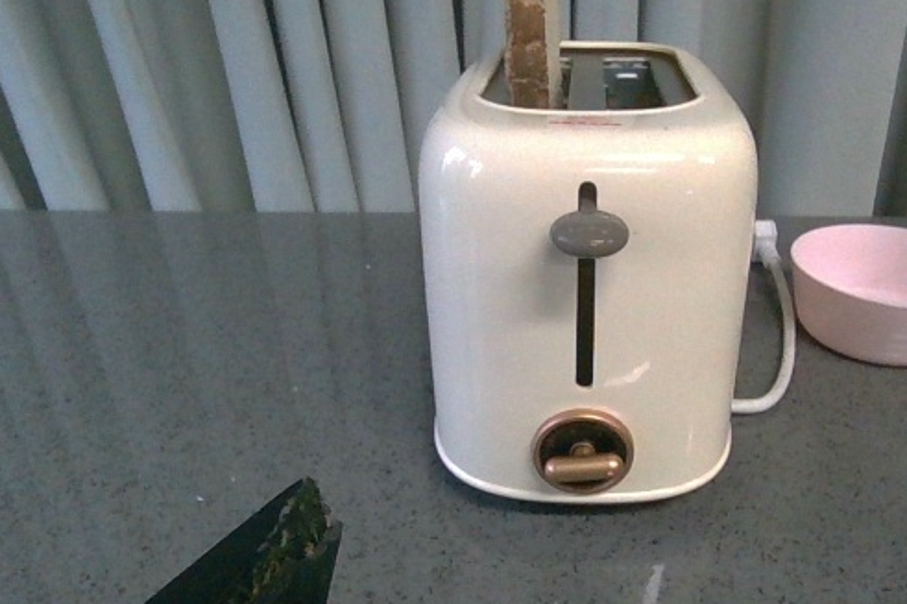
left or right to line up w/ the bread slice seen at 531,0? The bread slice seen at 531,0 lies to the gripper's left.
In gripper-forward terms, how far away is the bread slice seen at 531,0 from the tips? Ignoring sideways offset, the bread slice seen at 531,0 is ahead of the fingertips along the gripper's pointing direction by 256 mm.
